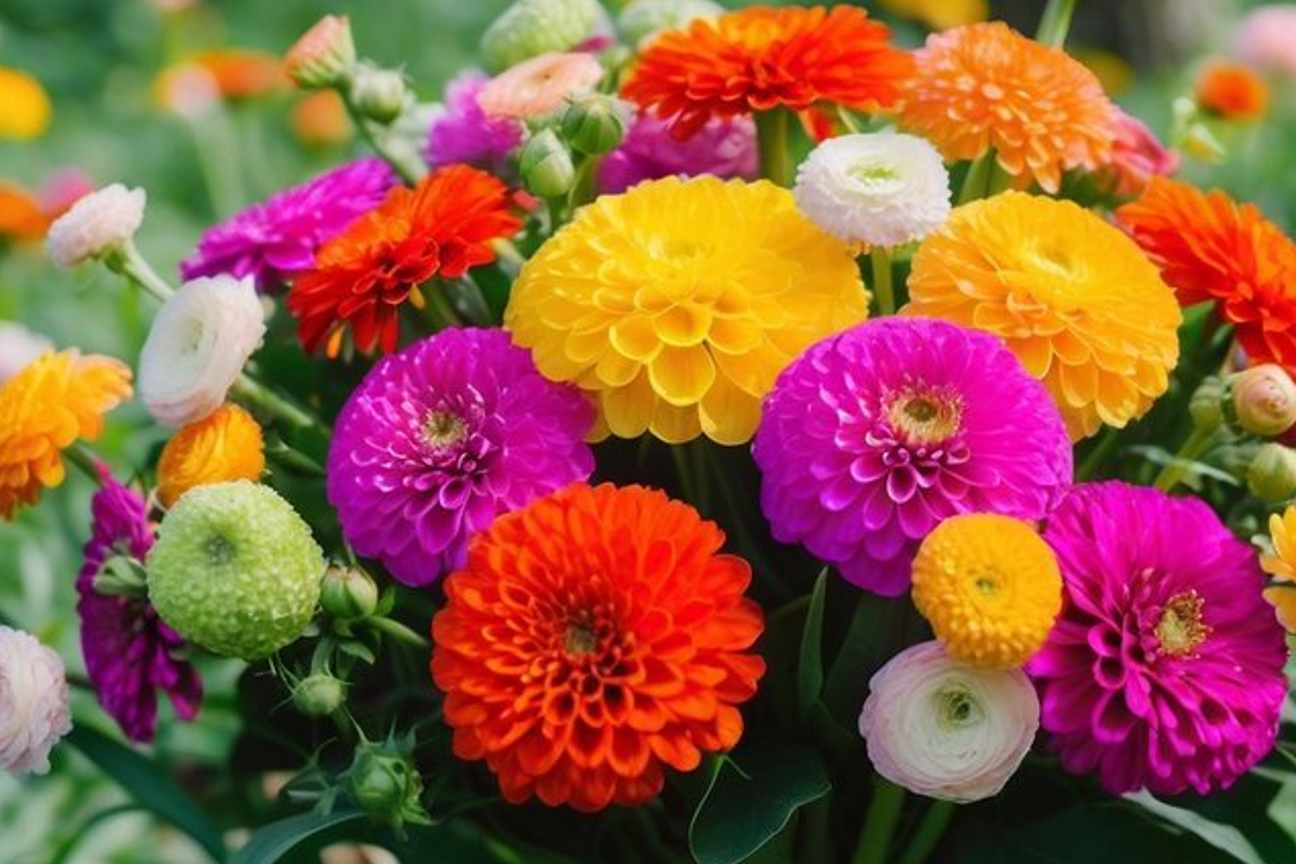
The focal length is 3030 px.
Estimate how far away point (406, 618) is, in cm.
75.8
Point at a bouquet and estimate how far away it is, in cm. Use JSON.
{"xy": [765, 567], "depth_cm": 73.6}
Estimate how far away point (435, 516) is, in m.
0.692
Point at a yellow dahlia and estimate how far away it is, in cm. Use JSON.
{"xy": [681, 304], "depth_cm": 68.1}
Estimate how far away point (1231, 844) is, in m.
0.722
